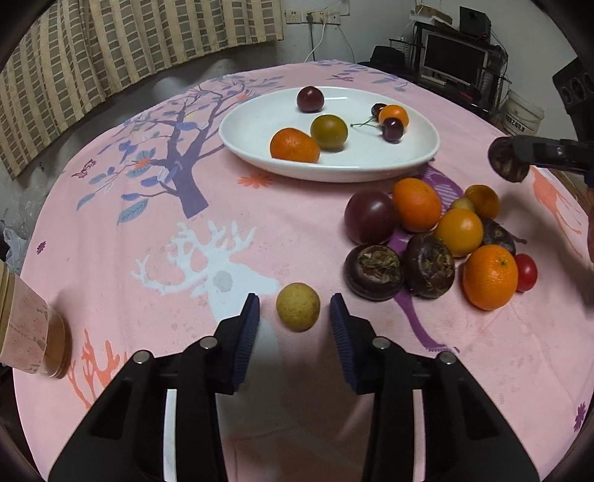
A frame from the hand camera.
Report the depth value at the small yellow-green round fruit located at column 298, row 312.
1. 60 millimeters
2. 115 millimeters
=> 2
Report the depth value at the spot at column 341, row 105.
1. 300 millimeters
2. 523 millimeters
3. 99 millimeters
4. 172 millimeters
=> 1
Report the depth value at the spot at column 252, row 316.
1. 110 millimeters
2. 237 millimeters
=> 1
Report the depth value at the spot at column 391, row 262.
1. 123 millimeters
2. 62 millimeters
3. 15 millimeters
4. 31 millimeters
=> 1
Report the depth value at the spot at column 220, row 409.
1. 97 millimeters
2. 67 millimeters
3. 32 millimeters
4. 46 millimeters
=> 1
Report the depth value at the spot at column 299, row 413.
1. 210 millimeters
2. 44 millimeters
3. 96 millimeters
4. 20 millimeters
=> 3
